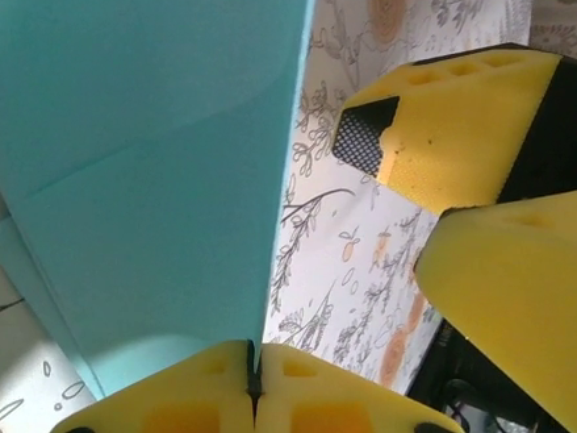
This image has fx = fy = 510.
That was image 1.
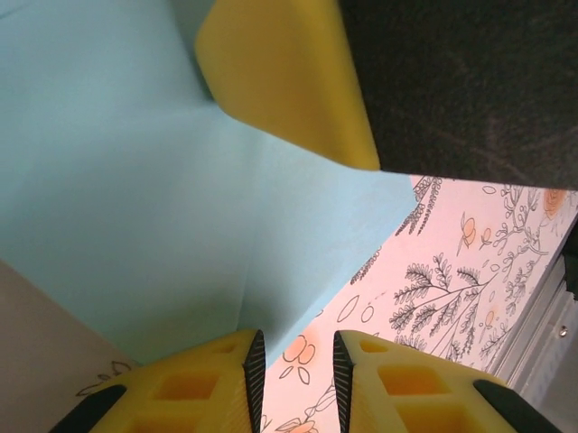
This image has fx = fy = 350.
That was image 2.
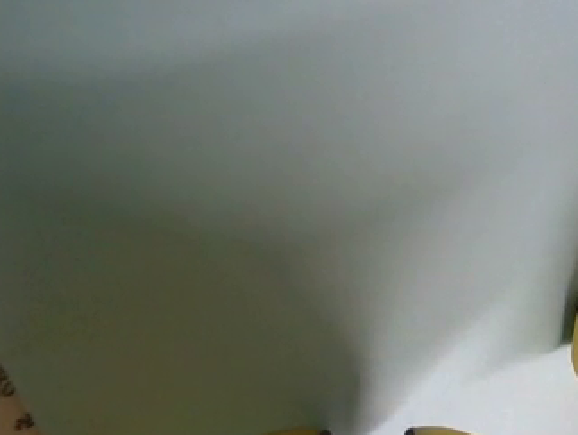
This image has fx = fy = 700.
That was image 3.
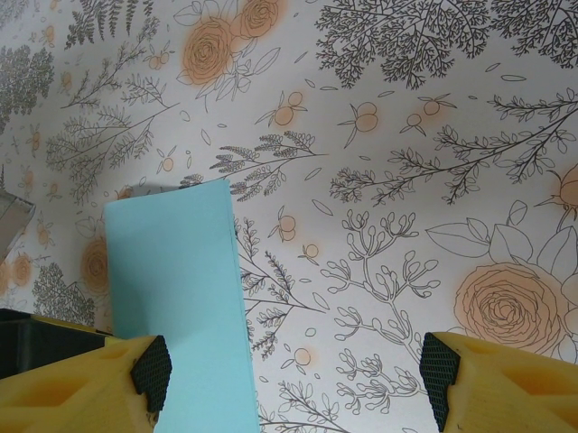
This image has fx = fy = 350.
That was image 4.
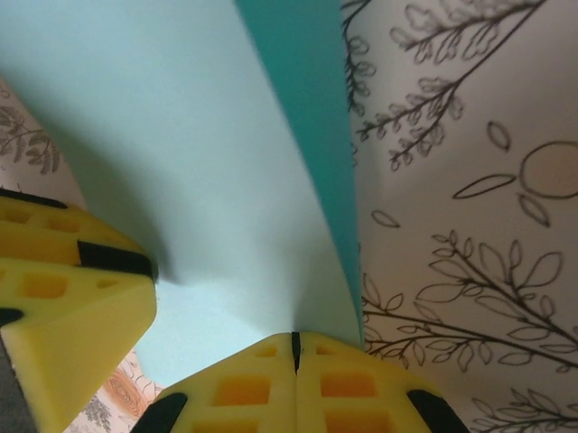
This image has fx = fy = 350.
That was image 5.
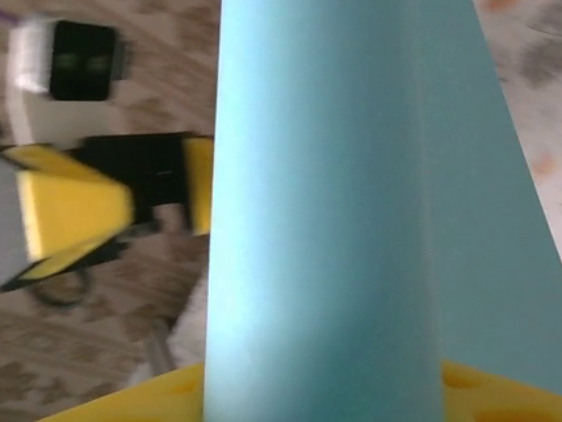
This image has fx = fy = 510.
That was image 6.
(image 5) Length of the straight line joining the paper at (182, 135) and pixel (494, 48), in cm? 6.7
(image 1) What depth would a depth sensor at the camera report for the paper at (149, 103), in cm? 7.2
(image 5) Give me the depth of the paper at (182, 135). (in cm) 8.6
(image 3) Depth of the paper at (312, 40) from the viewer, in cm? 6.7
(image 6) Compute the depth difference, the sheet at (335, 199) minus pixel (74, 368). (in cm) -72.5
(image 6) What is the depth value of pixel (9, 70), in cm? 63.6
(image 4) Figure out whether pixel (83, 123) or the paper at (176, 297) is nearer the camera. paper at (176, 297)
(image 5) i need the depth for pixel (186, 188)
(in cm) 9.2
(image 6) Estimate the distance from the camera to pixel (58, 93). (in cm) 26.3
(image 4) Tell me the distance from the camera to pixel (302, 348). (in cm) 18.2
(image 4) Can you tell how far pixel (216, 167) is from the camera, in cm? 21.6
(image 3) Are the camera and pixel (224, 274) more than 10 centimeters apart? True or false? false
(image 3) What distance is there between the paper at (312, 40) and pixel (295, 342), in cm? 3.6
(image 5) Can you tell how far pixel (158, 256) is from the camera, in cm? 11.2
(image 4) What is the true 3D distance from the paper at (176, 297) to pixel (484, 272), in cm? 17.3
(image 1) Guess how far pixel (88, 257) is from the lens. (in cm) 8.7
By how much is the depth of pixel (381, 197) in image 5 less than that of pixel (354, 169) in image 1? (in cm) 13.5
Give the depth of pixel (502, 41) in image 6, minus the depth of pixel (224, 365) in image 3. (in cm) 35.9
